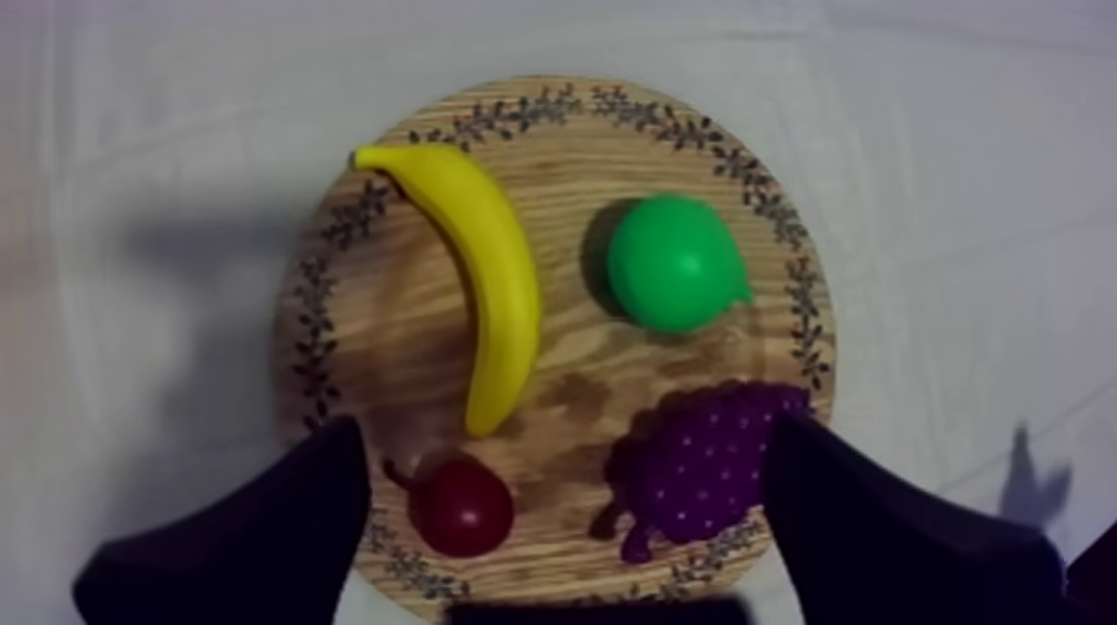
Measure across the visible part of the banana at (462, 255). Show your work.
Physical size ≈ 13.3 cm
Opposite edges: (415, 147), (521, 391)
Size in pixels = √((521 − 415)² + (391 − 147)²) = 266 px
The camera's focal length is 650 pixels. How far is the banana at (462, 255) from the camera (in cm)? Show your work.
Distance = focal length × physical size ÷ size in pixels = 650 × 13.3 ÷ 266 = 32.5 cm
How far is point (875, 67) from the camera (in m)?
0.42
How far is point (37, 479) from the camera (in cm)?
28.4
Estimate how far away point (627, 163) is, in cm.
35.9
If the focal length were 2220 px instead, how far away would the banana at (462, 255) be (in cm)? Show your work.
Distance = focal length × physical size ÷ size in pixels = 2220 × 13.3 ÷ 266 = 111.0 cm
